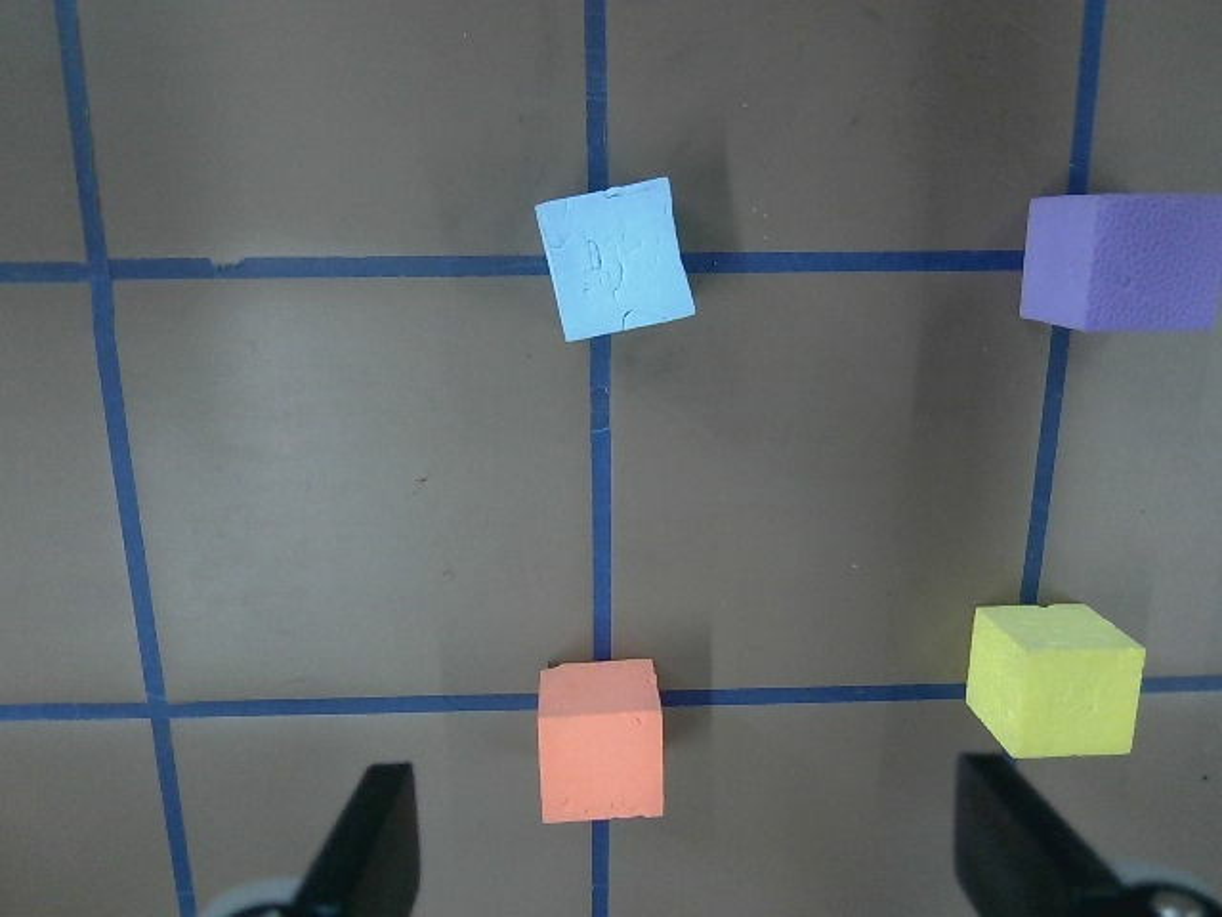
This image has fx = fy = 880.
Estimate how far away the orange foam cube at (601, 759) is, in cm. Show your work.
Actual size ≈ 8.1 cm
Edge pixels: (597, 661), (604, 821)
Size in pixels = √((604 − 597)² + (821 − 661)²) = 160 px
Distance from the camera = focal length × actual size / size in pixels = 880 × 8.1 / 160 = 44.5 cm
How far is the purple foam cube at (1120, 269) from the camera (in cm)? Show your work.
Actual size ≈ 6.0 cm
Edge pixels: (1120, 193), (1120, 331)
Size in pixels = 331 − 193 = 138 px
Distance from the camera = focal length × actual size / size in pixels = 880 × 6.0 / 138 = 38.3 cm
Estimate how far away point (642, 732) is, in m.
0.435
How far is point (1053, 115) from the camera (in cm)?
43.1
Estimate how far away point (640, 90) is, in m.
0.421
